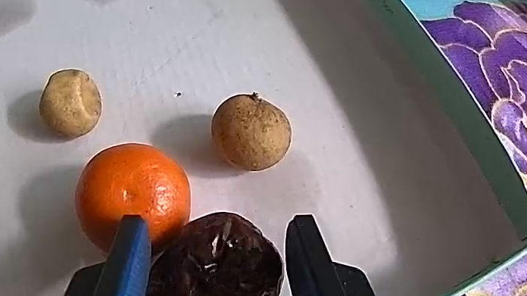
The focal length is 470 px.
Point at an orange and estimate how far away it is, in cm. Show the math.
Position in the image: (132, 178)
Opposite edges: (75, 196), (190, 198)
Size in the image = √((190 - 75)² + (198 - 196)²) = 115 px
Actual size ≈ 3.5 cm
Depth = focal length × actual size / size in the image = 470 × 3.5 / 115 = 14.3 cm
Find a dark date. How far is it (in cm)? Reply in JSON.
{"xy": [216, 281], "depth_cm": 11.4}
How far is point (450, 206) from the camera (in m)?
0.145
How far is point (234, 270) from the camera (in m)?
0.115
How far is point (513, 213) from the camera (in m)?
0.122
